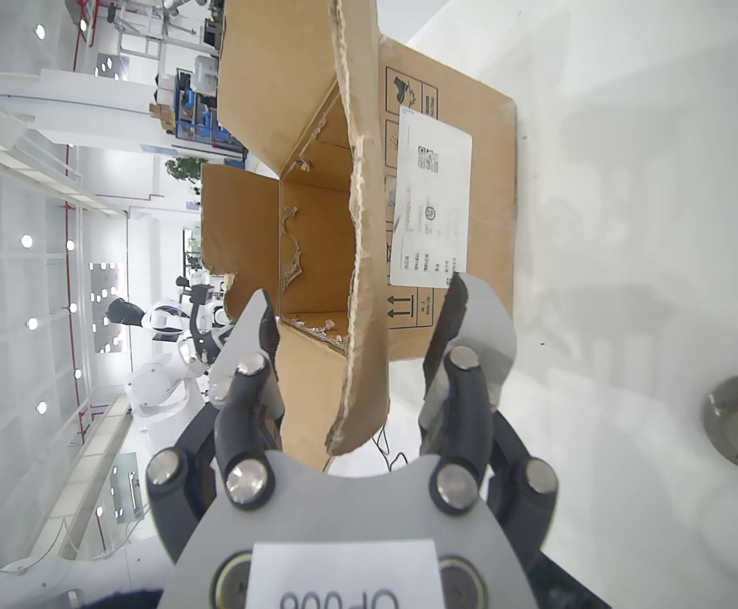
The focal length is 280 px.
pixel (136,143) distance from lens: 5.02m.
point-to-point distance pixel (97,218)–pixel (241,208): 8.44m.
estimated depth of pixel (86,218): 6.20m.
